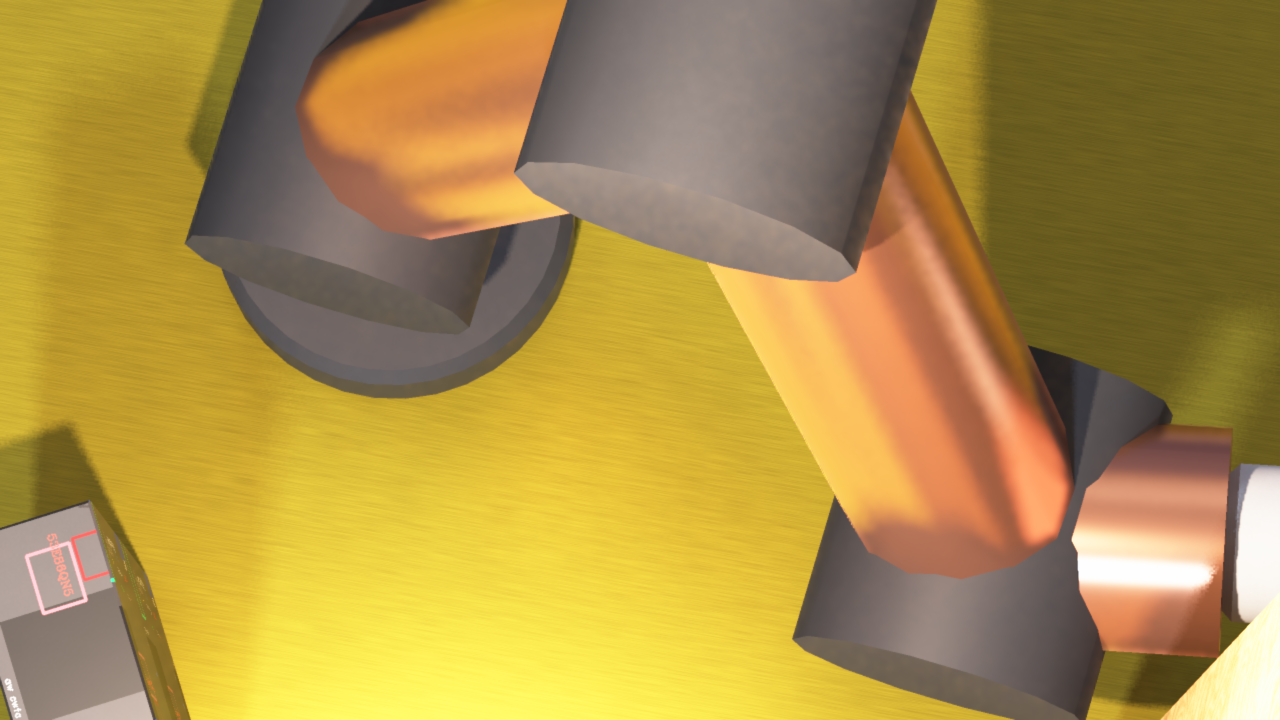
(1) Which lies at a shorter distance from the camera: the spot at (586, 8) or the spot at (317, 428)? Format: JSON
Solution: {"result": "spot at (586, 8)"}
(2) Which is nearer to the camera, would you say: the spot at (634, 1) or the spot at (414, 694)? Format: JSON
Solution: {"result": "spot at (634, 1)"}
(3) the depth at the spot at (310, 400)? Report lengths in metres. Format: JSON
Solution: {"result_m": 1.69}
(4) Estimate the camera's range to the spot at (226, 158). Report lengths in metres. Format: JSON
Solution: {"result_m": 1.54}
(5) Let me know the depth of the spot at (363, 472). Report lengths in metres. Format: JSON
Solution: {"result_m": 1.69}
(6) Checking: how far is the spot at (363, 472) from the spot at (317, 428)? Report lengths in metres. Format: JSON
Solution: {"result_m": 0.02}
